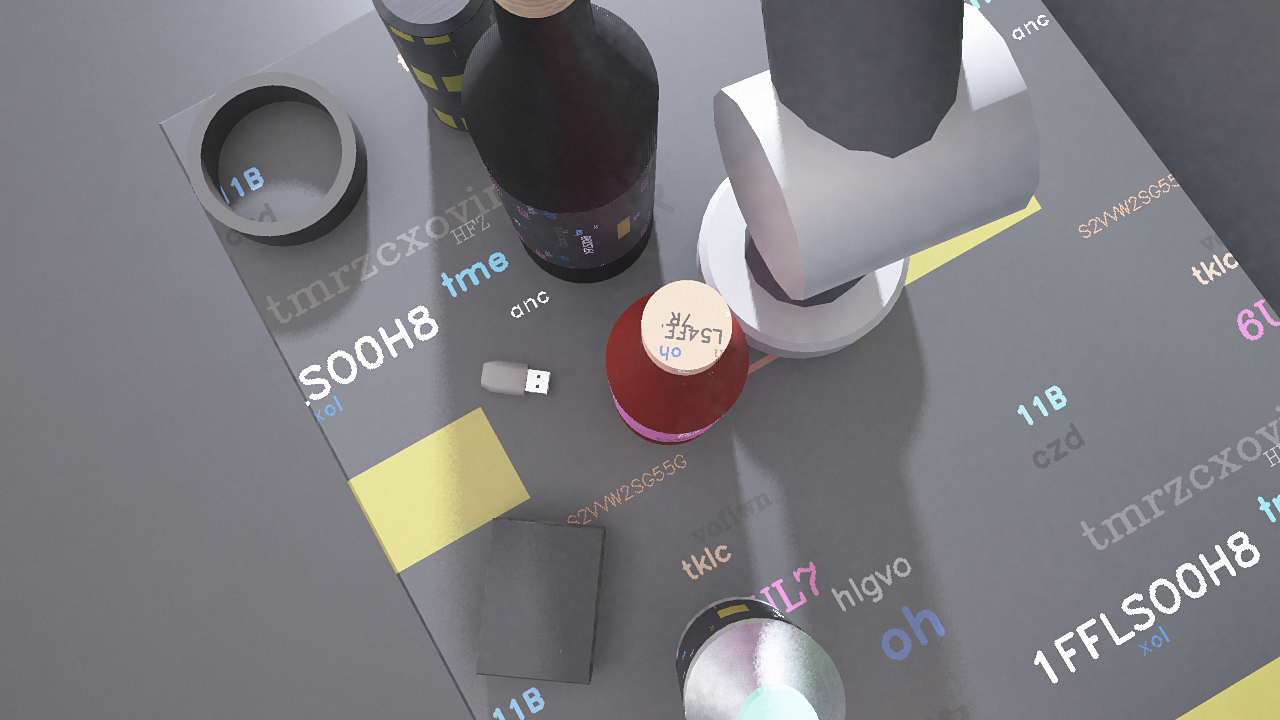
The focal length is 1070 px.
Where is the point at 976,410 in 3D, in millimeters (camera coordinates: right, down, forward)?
(183, 27, 582)

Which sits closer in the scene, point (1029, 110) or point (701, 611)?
point (1029, 110)

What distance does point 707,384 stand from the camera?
0.41 m

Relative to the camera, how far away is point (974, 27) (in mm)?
372

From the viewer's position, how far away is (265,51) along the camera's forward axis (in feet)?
4.62

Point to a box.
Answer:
(541, 600)

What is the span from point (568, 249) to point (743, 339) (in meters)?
0.11

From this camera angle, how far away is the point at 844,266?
38.2 centimetres

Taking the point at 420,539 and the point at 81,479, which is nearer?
the point at 420,539

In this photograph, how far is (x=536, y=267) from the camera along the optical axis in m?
0.59

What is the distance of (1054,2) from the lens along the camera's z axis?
0.28m

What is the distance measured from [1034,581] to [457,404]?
32.3cm

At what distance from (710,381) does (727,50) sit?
0.27m

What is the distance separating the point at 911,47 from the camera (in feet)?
1.08

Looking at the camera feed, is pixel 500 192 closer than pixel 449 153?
Yes

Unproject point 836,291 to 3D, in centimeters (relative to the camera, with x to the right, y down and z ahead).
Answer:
(9.5, -3.3, 52.0)

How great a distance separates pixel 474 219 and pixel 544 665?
0.795 ft

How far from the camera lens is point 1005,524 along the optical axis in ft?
1.89
